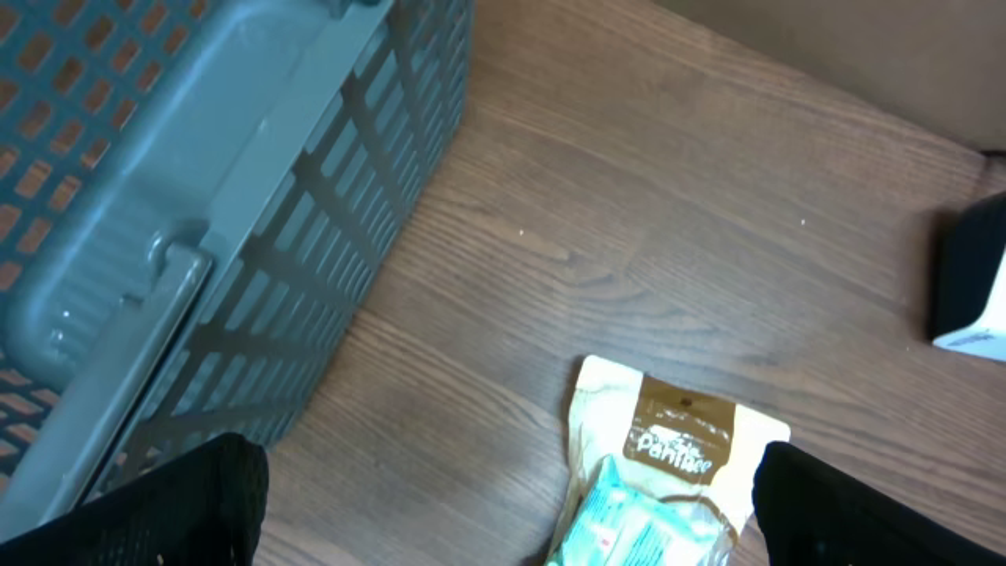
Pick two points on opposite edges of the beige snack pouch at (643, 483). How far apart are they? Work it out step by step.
Actual size ≈ 12.8 cm
Edge pixels: (569, 458), (746, 518)
Apparent size = √((746 - 569)² + (518 - 458)²) = 187 px
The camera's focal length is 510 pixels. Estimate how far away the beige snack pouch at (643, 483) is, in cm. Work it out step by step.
Distance = focal length · actual size / apparent size = 510 · 12.8 / 187 = 34.9 cm
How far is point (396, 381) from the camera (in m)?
0.400
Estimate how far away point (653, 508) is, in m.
0.332
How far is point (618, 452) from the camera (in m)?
0.357
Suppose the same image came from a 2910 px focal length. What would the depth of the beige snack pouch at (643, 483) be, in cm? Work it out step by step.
Distance = focal length · actual size / apparent size = 2910 · 12.8 / 187 = 199.2 cm
